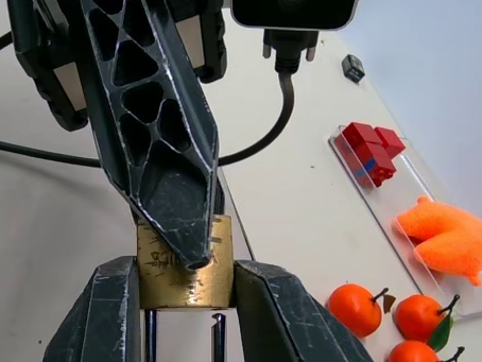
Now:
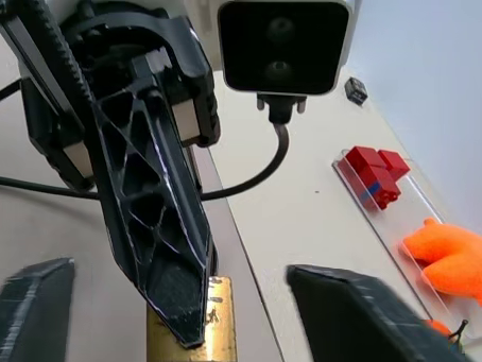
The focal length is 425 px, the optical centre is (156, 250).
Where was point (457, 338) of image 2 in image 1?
[447, 312]
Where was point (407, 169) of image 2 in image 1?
[402, 147]
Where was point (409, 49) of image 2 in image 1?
[408, 26]
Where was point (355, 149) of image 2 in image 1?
[351, 125]
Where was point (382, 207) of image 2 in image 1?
[377, 184]
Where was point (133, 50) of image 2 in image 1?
out of view
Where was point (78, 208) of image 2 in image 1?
[67, 176]
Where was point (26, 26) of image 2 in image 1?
out of view
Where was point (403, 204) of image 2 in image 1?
[398, 182]
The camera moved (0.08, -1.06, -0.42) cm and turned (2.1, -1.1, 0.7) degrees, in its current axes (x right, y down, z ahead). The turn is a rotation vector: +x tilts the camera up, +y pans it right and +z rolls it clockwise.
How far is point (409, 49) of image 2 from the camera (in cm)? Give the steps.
In image 1: (408, 26)
Lens distortion: small
With the camera's turn undone = (408, 26) rotated by (-2.1, 1.1, -0.7) degrees = (412, 40)
Parallax in y = 40 − 49 = -9 px, too small to triangulate
Depth ≈ 63.7 cm
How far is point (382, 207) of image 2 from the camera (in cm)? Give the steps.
In image 1: (377, 184)
Lens distortion: small
With the camera's turn undone = (377, 184) rotated by (-2.1, 1.1, -0.7) degrees = (386, 197)
Parallax in y = 197 − 207 = -10 px
Pixels from centre = 197 − 250 = -53 px
Depth = (focal length × move down − pixels from centre × move ahead) / parallax = (425 × (-1.06) − (-53) × (-0.42)) / (-10) = (-450.5 − 22.26) / (-10) = -472.76 / (-10) = 47.3 cm
